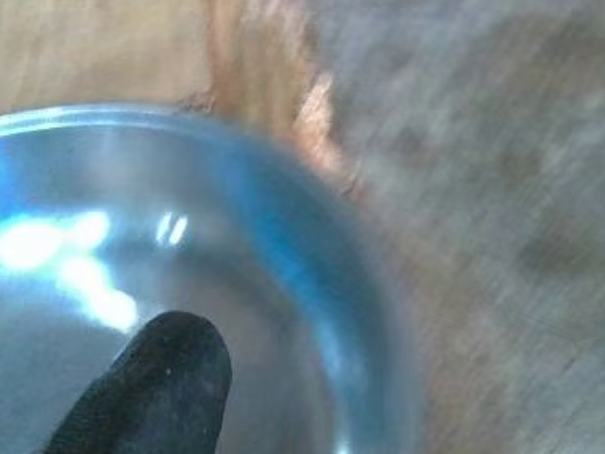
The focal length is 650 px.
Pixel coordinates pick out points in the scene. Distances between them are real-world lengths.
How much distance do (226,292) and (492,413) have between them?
0.071 meters

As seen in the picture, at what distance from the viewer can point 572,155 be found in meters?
0.189

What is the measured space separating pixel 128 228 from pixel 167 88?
0.229 feet

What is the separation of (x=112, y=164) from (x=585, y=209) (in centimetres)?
12.7

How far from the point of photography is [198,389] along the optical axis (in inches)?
3.46

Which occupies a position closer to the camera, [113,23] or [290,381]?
[290,381]

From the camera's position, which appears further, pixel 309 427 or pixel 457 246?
pixel 457 246

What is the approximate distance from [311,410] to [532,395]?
0.049 meters

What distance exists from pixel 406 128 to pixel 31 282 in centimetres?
11.9

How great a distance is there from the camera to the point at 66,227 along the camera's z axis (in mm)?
178

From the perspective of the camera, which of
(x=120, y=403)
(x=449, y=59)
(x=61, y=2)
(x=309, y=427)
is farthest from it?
(x=61, y=2)

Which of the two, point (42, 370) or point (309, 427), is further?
point (42, 370)

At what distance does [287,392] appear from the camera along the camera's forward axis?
14.3 cm

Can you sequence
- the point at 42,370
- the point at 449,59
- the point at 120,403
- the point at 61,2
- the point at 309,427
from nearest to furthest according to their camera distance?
the point at 120,403, the point at 309,427, the point at 42,370, the point at 449,59, the point at 61,2

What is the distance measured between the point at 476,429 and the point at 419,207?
0.230ft

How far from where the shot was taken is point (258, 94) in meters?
0.224

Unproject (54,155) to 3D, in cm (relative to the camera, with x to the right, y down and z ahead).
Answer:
(-6.3, -1.8, 17.5)

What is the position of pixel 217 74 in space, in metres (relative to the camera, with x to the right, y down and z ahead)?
(-0.029, -0.052, 0.232)

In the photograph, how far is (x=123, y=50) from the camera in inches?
9.80

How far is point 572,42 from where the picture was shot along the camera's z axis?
231 mm

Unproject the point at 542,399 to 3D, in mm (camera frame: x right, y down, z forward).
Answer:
(52, 38, 134)

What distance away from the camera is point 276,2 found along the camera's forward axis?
0.276 m

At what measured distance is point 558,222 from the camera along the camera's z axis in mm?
171
